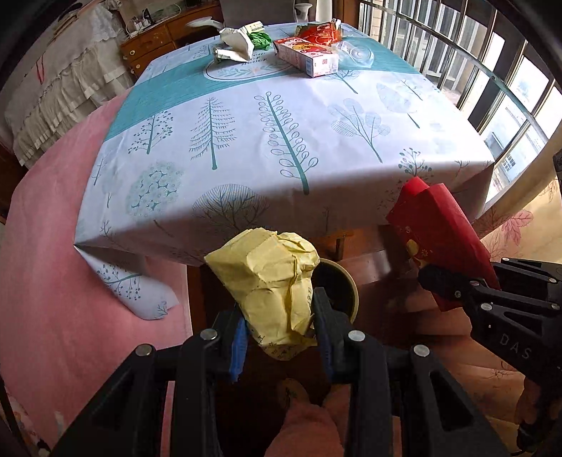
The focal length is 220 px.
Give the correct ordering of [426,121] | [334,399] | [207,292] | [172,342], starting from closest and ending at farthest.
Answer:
[426,121], [172,342], [334,399], [207,292]

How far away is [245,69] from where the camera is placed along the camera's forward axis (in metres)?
0.325

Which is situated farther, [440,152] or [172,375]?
[440,152]

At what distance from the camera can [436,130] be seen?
232 millimetres

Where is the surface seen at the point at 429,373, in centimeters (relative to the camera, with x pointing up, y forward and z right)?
(-4.8, 4.9, 5.0)

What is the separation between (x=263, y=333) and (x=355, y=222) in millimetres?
254

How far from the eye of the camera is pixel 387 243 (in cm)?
84.7

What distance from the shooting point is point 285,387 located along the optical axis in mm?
631

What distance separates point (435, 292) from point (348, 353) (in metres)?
0.096

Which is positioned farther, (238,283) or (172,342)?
(172,342)

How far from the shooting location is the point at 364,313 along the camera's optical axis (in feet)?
2.452

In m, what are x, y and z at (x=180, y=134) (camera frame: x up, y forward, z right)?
(0.132, 0.263, -0.139)

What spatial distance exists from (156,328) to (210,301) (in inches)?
18.09

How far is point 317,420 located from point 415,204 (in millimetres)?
634

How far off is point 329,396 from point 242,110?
84.4 centimetres

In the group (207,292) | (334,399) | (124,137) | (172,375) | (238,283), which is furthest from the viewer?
(207,292)

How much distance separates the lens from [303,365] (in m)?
0.696

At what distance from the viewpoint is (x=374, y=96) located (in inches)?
10.40

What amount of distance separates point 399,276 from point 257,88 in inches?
32.56

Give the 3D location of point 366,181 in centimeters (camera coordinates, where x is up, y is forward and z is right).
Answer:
(5.1, 21.8, 9.1)

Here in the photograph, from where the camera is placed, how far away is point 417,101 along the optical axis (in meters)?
0.260

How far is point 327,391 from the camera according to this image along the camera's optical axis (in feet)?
2.108

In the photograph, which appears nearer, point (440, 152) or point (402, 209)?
point (402, 209)
